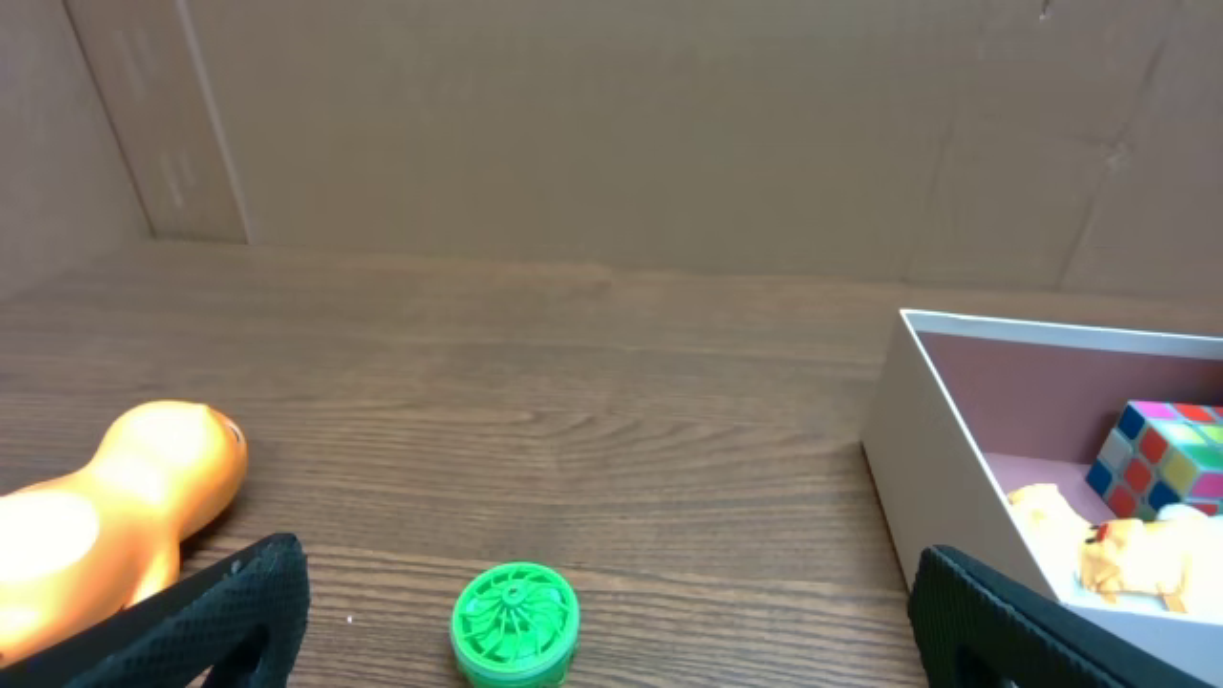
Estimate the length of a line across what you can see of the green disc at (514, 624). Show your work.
True size ≈ 4.9 cm
Edges: (451, 624), (578, 624)
Size in pixels = 578 - 451 = 127 px
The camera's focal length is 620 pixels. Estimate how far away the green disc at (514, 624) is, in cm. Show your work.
Depth = focal length * true size / size in pixels = 620 * 4.9 / 127 = 23.9 cm
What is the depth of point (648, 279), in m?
0.582
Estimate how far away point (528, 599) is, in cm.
25.2
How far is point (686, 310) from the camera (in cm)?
53.0
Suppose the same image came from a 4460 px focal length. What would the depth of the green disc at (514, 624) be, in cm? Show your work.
Depth = focal length * true size / size in pixels = 4460 * 4.9 / 127 = 172.1 cm
